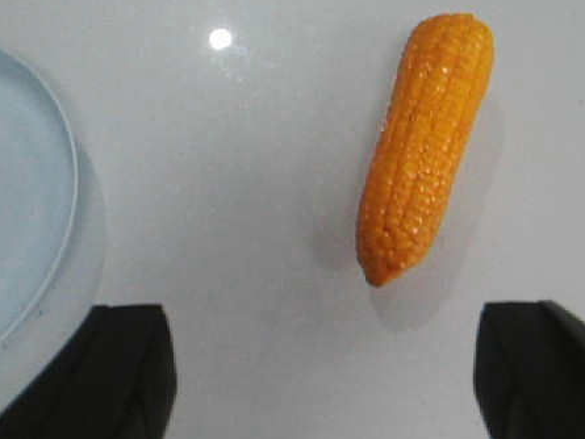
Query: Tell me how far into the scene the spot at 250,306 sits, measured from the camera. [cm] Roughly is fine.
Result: roughly 32 cm
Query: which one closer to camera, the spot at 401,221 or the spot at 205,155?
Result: the spot at 401,221
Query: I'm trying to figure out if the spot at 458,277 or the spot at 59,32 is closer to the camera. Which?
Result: the spot at 458,277
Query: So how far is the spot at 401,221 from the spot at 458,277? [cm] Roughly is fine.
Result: roughly 5 cm
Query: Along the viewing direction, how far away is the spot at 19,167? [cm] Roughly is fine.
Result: roughly 35 cm
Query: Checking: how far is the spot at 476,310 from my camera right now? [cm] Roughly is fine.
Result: roughly 31 cm
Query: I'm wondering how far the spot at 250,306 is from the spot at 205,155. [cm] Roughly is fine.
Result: roughly 8 cm
